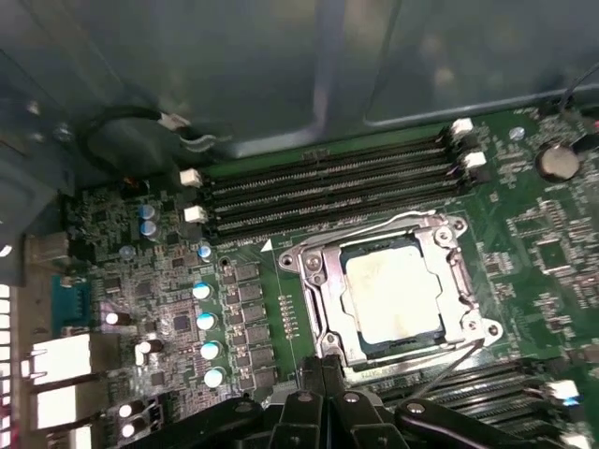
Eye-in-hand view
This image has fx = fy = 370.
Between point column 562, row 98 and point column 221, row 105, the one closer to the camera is point column 221, row 105.
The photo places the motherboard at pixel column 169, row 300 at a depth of 192mm.
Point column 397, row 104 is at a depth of 198mm.
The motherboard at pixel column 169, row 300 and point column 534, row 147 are 225mm apart.
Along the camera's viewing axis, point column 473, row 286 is 194mm out.
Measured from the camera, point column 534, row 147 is 217mm away.
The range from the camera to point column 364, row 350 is 182mm.
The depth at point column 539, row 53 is 179mm.
